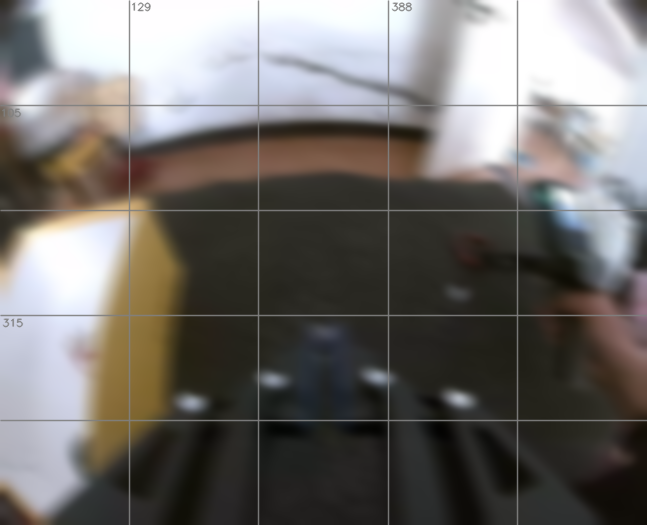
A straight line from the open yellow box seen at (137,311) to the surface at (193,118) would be 58 inches long.
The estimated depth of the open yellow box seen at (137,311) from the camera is 7 inches.
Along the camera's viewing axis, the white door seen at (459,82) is 31 inches out.
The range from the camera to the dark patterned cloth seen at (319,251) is 12 inches.
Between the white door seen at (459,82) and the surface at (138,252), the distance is 48 inches.
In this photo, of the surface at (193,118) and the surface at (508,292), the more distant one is the surface at (193,118).
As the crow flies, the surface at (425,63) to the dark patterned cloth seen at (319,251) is 61 inches.
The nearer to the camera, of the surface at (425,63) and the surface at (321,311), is the surface at (321,311).
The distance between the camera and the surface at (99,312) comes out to 5 inches.
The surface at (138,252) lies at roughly 7 inches from the camera.
